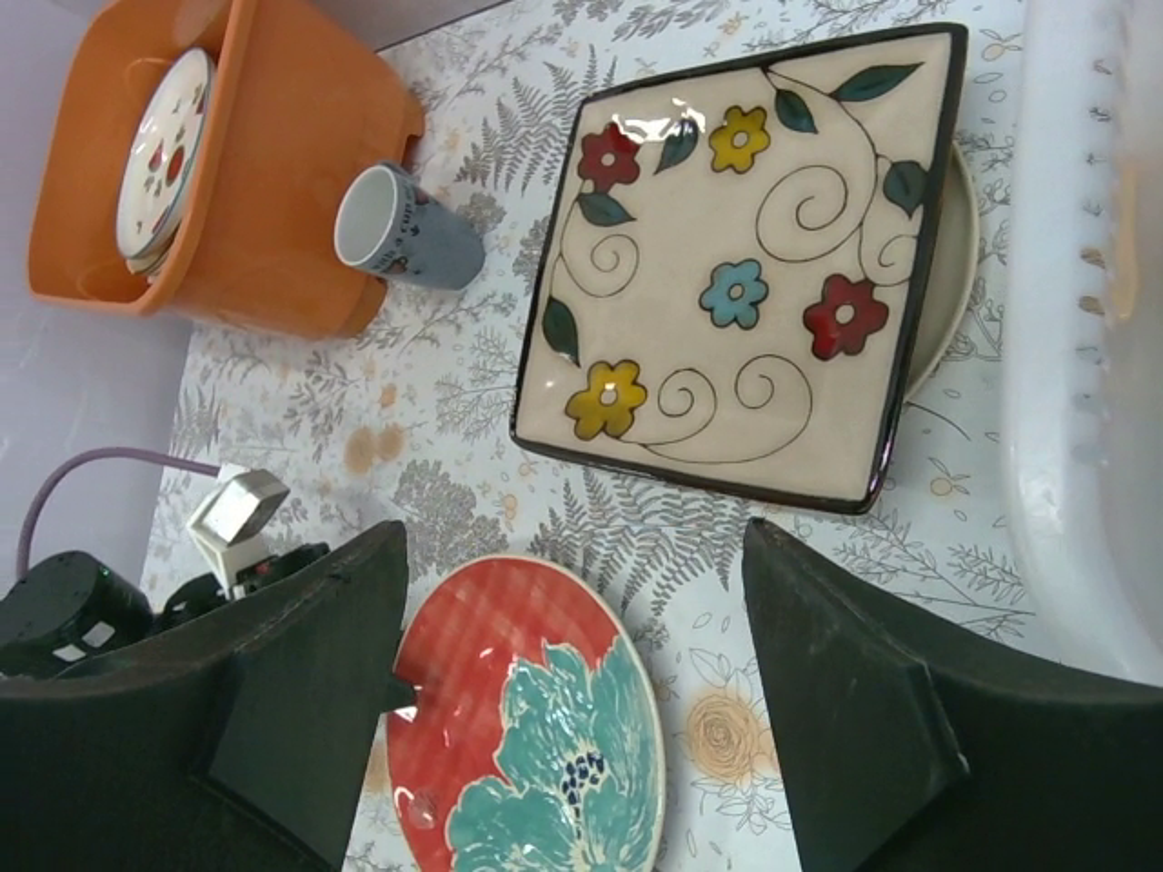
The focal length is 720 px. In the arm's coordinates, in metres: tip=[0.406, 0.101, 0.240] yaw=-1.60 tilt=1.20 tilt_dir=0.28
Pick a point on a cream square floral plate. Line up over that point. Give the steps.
Cream square floral plate: pixel (733, 277)
Spot straight below the gripper: (884, 575)
Offset right in the image: about -0.047 m
Offset up in the image: about 0.143 m
Image right, in the arm's axes = (cos(yaw), sin(yaw)) = (cos(-1.60), sin(-1.60)) = (-0.029, -1.000)
Image up, in the arm's axes = (-sin(yaw), cos(yaw)) = (1.000, -0.029)
Move = offset right * image right + offset up * image up = -0.047 * (-0.029, -1.000) + 0.143 * (1.000, -0.029) = (0.144, 0.043) m
Goal = tip + move = (0.406, 0.101) + (0.144, 0.043) = (0.550, 0.144) m
Distance to move = sqrt(0.144^2 + 0.043^2) = 0.150 m
Lined up already (within 0.02 m)? 0.150 >= 0.02, so no
